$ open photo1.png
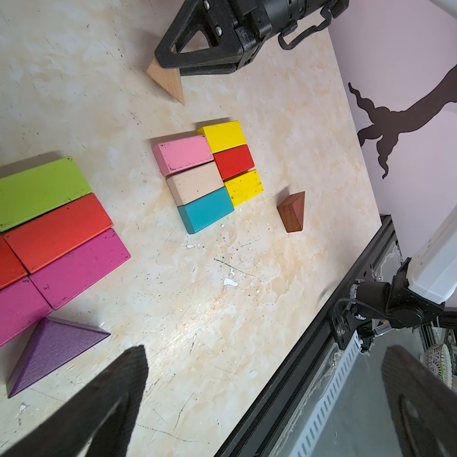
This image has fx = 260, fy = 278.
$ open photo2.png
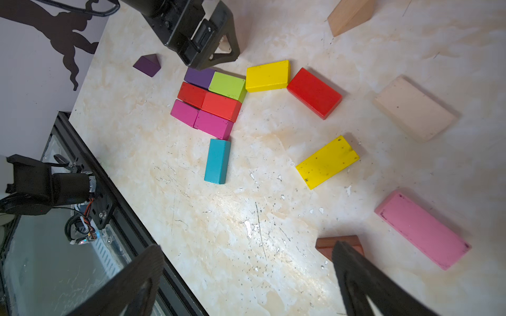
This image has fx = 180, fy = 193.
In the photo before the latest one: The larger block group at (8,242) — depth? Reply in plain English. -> Relative to the camera, the larger block group at (8,242) sits at a depth of 169 mm.
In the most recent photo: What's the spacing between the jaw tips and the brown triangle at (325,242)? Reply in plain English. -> Distance from the claw tips to the brown triangle at (325,242) is estimated at 133 mm.
